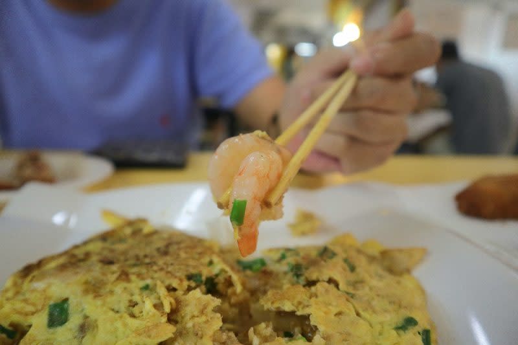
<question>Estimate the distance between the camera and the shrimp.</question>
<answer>7.9 inches</answer>
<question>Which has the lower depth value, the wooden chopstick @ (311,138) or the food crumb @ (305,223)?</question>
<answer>the wooden chopstick</answer>
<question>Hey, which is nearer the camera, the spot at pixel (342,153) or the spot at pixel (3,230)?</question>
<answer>the spot at pixel (3,230)</answer>
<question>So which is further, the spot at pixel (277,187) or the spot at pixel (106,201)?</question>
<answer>the spot at pixel (106,201)</answer>
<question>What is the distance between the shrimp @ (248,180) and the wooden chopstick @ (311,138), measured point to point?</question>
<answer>2.3 inches</answer>
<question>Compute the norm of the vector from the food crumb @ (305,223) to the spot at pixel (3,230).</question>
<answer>7.6 inches</answer>
